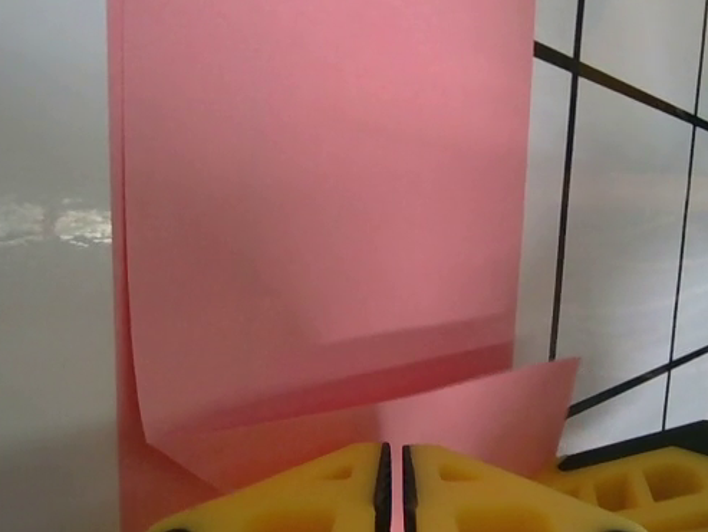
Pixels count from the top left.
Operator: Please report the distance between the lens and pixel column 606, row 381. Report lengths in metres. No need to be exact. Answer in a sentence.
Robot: Pixel column 606, row 381 sits 0.19 metres from the camera.
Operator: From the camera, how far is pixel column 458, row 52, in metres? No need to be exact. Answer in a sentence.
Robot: The distance between the lens and pixel column 458, row 52 is 0.12 metres.
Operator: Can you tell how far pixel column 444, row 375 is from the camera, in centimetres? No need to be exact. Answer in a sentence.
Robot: Pixel column 444, row 375 lies at roughly 13 centimetres from the camera.
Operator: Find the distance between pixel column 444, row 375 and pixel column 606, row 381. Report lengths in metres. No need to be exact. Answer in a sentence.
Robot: Pixel column 444, row 375 and pixel column 606, row 381 are 0.09 metres apart.
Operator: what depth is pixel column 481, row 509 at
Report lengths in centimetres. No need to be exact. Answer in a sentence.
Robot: From the lens, pixel column 481, row 509 is about 7 centimetres away.
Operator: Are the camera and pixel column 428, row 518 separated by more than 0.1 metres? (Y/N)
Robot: N
